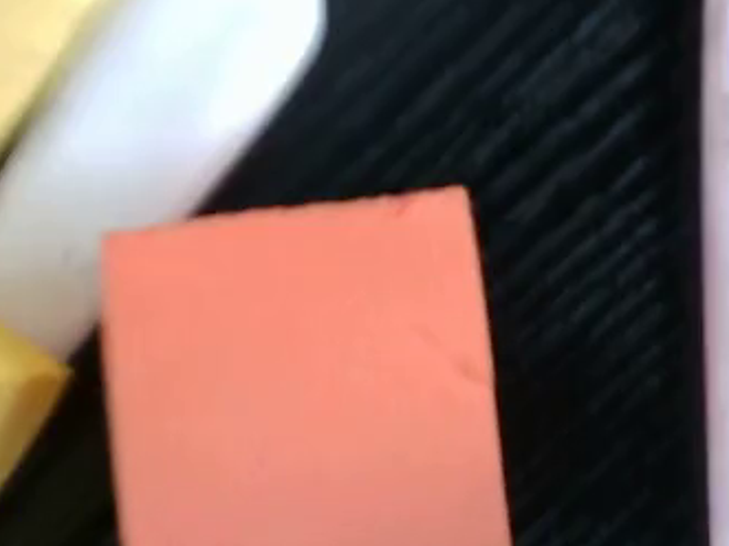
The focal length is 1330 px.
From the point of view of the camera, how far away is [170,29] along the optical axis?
0.150 metres

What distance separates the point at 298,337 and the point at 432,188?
0.113 ft

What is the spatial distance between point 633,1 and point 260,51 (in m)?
0.044

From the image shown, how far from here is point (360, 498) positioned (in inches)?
5.01

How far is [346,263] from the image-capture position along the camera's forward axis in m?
0.131

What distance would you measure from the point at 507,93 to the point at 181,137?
0.127 feet

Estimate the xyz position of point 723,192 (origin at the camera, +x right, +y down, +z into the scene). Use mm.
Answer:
(41, -9, 152)

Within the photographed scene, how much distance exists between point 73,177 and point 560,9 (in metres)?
0.059

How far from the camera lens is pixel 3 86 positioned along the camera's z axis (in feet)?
0.496

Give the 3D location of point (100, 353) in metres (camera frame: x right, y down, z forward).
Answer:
(-0.031, 0.010, 0.158)

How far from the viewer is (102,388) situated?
0.517ft

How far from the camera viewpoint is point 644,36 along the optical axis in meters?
0.158

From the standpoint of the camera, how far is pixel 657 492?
15.5 centimetres

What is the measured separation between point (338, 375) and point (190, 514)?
0.77 inches

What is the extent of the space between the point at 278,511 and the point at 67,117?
0.052m

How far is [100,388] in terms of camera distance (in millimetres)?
158

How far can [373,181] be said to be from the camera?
0.157 meters

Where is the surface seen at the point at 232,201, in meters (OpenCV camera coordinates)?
(-0.015, -0.008, 0.157)
